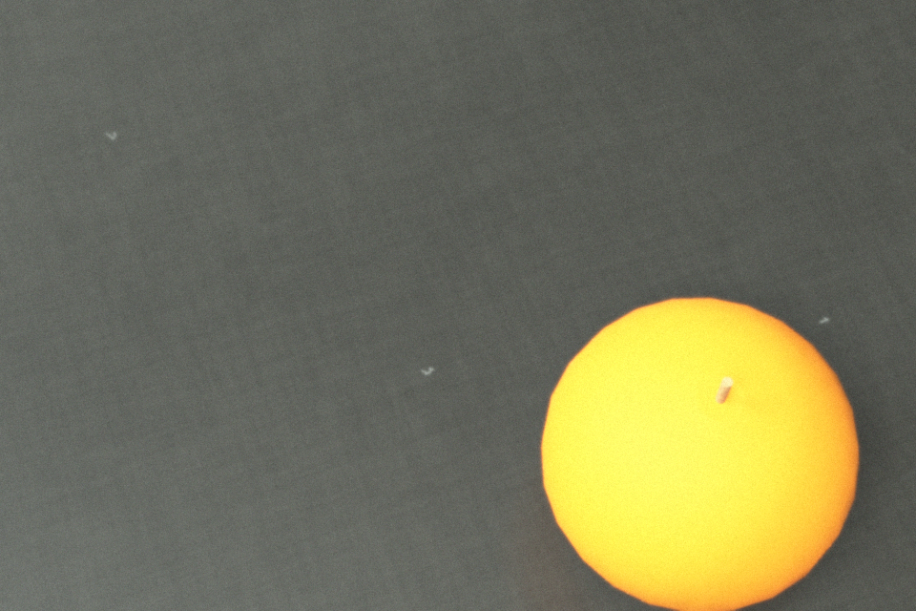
1. Who's closer to the camera, the point at (196, 466) or the point at (767, 501)?
[A] the point at (196, 466)
[B] the point at (767, 501)
B
2. I want to know how far the point at (196, 466) is from the point at (767, 501).
[A] 16 cm
[B] 34 cm
[C] 11 cm
[D] 23 cm
A
3. From this vantage point, how far off is the point at (246, 494)?
[A] 89 cm
[B] 46 cm
B
4. camera to the point at (601, 350) distance pls
[A] 41 cm
[B] 26 cm
A
5. Which is at a greater distance from the camera, the point at (390, 42) or the point at (371, 576)?
[A] the point at (371, 576)
[B] the point at (390, 42)
B
